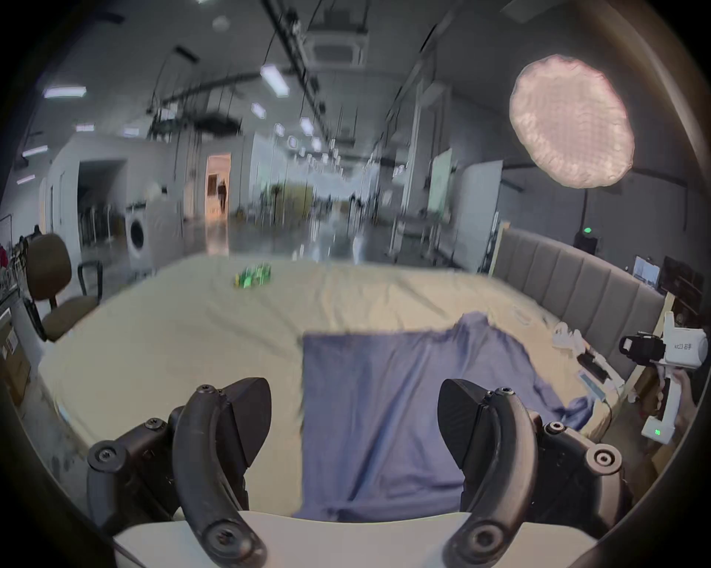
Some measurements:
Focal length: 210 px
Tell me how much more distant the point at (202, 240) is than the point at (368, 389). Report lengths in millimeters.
roughly 3150 mm

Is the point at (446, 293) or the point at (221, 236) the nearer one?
the point at (446, 293)

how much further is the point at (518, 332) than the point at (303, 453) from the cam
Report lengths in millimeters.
roughly 378 mm

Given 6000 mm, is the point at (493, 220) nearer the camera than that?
yes

